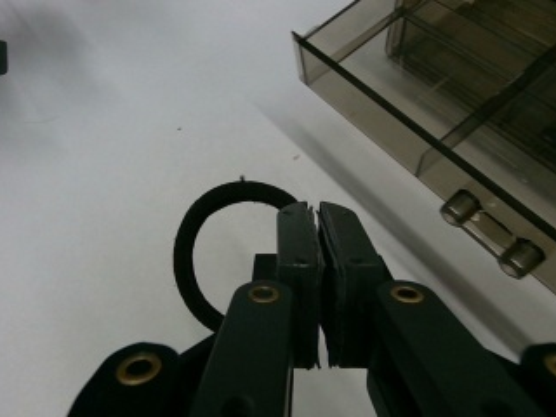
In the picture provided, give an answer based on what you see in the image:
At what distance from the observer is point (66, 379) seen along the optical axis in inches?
6.64

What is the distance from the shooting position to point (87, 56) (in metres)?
0.274

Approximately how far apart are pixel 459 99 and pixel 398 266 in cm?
10.6

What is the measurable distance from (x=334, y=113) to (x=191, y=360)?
183 millimetres

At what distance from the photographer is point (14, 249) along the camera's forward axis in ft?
0.670

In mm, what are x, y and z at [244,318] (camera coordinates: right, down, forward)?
(-6, 19, 64)

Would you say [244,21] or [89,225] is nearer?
[89,225]

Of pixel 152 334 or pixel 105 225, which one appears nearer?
pixel 152 334

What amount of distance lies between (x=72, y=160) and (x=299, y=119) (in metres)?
0.140

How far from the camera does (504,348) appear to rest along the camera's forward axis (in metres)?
0.153

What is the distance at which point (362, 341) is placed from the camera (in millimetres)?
77

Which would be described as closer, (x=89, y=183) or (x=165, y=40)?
(x=89, y=183)

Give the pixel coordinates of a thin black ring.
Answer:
[188, 252]

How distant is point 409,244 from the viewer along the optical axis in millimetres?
178

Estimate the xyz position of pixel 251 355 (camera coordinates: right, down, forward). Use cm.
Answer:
(-0.4, 2.2, 5.5)

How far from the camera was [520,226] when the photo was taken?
120mm

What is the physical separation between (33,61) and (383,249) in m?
0.283

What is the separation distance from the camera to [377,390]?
71 millimetres
